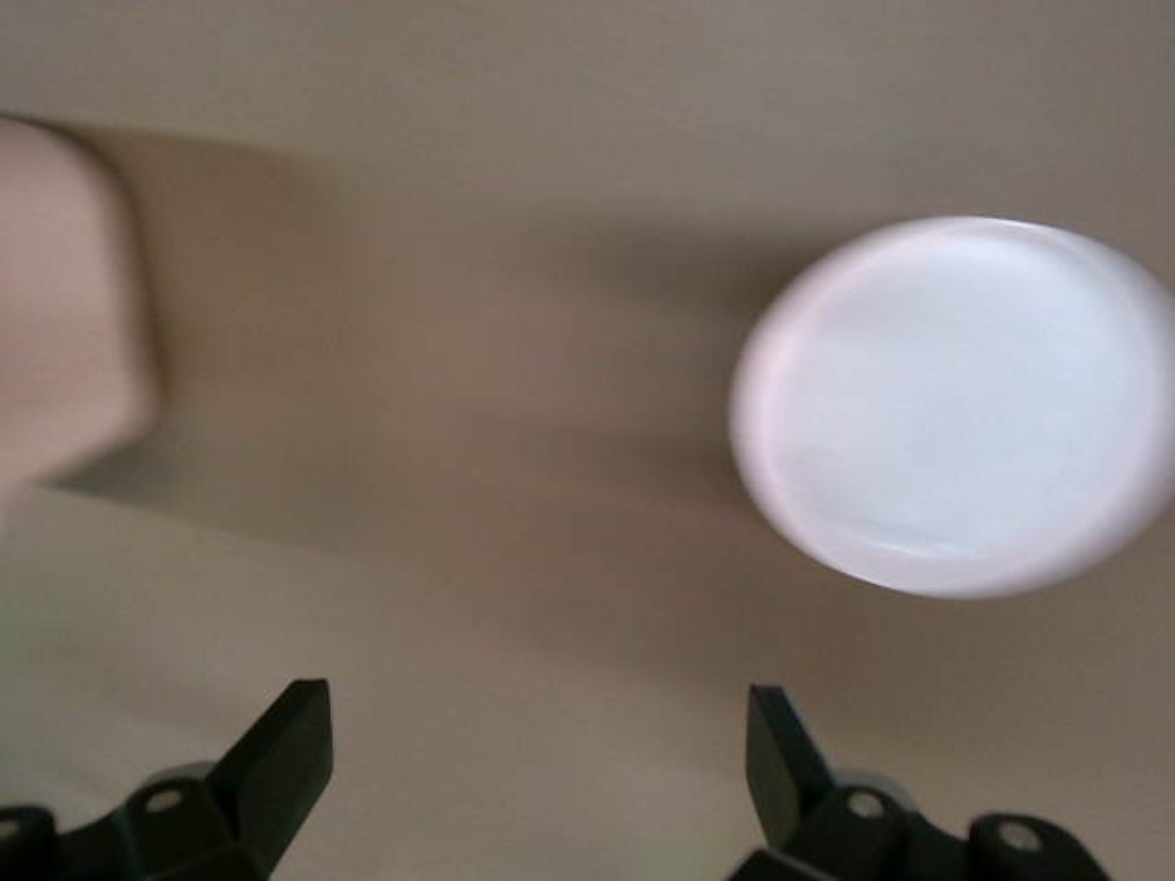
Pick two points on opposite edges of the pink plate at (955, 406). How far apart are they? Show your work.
True span ≈ 18.6 cm
Edges: (951, 217), (951, 597)
Apparent span = 597 - 217 = 380 px
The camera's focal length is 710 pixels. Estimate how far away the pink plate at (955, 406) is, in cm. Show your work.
Depth = focal length × true span / apparent span = 710 × 18.6 / 380 = 34.8 cm
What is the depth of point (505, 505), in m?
0.431
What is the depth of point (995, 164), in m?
0.309
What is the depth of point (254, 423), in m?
0.452
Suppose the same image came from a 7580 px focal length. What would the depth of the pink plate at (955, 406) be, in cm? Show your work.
Depth = focal length × true span / apparent span = 7580 × 18.6 / 380 = 371.0 cm
